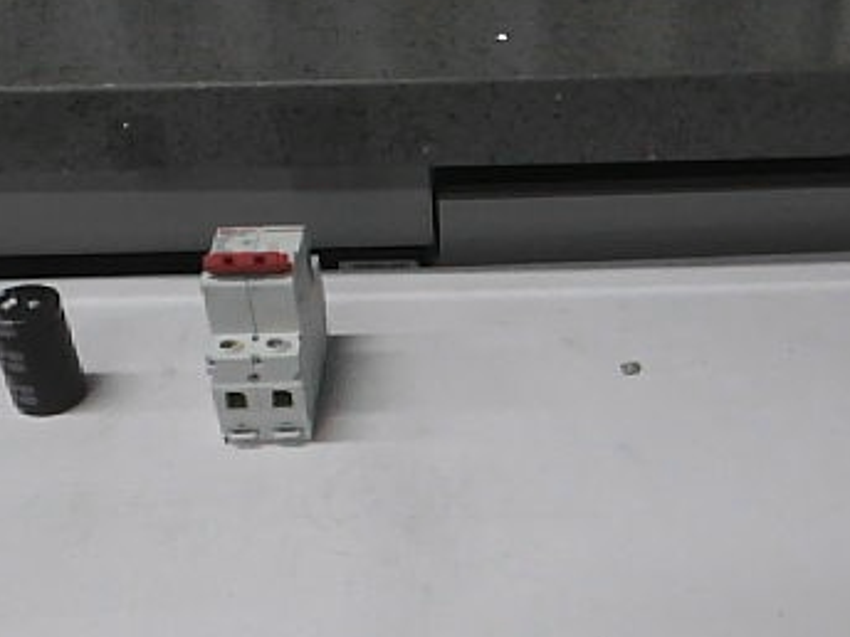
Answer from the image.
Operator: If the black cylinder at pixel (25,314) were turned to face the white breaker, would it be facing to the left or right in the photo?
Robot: right
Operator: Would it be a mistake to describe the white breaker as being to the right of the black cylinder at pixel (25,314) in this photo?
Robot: no
